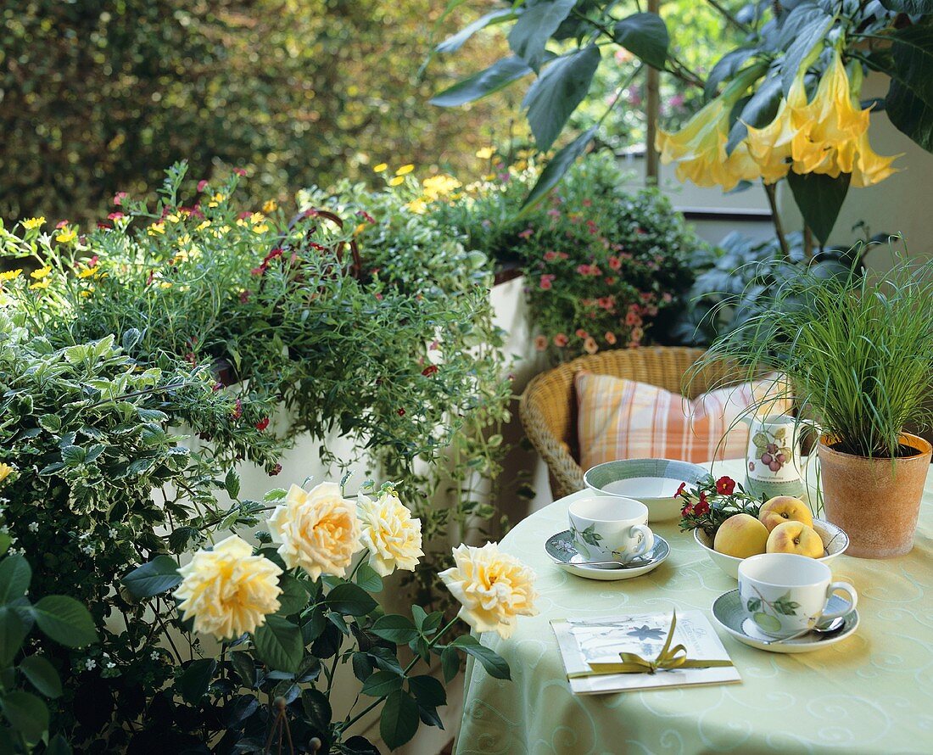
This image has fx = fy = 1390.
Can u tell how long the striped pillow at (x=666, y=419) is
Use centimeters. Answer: 36
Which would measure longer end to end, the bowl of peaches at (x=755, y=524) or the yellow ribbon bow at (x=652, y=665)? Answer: bowl of peaches
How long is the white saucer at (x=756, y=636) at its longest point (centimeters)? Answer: 14
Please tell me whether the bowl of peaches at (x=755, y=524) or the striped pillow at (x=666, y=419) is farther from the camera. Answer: striped pillow
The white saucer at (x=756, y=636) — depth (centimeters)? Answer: 141
